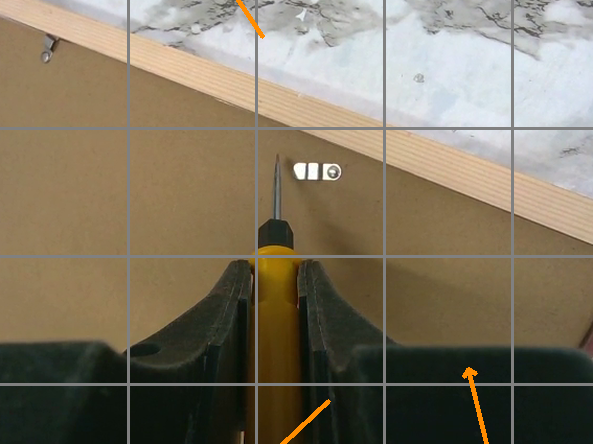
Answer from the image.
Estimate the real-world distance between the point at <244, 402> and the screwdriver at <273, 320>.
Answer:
2.6 cm
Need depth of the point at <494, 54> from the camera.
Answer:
17.1 cm
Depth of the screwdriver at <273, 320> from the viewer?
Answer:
11.3 cm
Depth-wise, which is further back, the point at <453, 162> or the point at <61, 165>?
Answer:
The point at <61, 165>
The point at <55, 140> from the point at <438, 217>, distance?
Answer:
21.9 cm
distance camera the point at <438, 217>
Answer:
17.6 cm
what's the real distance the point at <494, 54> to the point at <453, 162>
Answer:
5.1 cm
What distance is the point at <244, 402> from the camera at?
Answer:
9.1 cm
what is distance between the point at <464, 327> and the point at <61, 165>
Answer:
23.4 cm
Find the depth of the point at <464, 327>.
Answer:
17.5 cm
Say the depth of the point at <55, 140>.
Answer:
24.2 cm
